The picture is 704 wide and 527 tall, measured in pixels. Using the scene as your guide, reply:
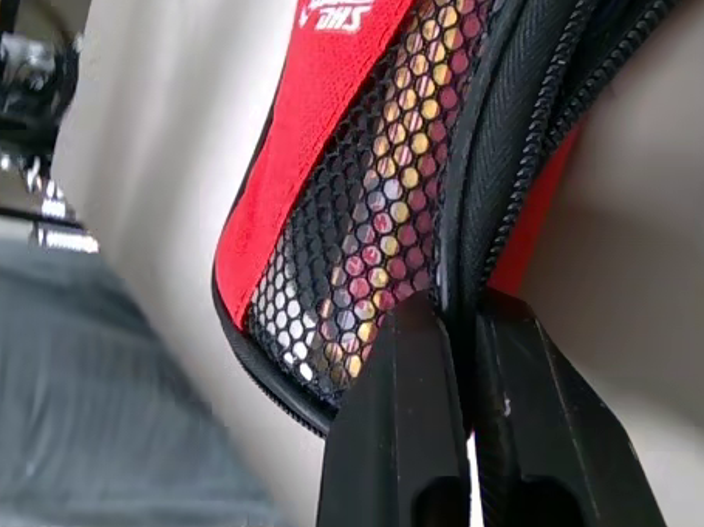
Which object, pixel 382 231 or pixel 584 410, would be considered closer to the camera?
pixel 584 410

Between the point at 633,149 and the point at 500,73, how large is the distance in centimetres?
4.6

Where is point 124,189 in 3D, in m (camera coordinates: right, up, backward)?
(-0.162, 0.053, -0.445)

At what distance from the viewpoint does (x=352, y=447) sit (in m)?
0.07

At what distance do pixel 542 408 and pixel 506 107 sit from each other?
0.133ft

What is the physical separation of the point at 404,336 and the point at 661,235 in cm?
6.1

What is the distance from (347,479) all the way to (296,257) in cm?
7.1

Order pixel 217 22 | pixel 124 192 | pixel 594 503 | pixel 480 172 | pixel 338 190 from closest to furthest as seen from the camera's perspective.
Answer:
pixel 594 503
pixel 480 172
pixel 338 190
pixel 217 22
pixel 124 192

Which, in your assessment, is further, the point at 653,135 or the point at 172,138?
the point at 172,138

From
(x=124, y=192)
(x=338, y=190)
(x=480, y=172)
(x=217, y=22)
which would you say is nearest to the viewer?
(x=480, y=172)

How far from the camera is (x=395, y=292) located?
103 mm

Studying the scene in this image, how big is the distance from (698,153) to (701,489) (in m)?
0.06

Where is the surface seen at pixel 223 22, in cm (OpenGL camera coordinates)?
(-6.6, 12.5, -31.5)

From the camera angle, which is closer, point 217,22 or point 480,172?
point 480,172

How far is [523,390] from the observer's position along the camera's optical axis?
0.07 m

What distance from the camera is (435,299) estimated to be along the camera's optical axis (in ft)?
0.29

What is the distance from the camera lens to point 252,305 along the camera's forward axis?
0.462 feet

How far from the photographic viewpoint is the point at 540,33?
8.0cm

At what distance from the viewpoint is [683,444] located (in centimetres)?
10.2

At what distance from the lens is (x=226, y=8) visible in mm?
315

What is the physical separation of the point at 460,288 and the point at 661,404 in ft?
0.16

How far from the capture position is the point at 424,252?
10.0 centimetres

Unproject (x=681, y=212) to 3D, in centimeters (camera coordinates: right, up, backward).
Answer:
(6.0, 0.9, -10.5)
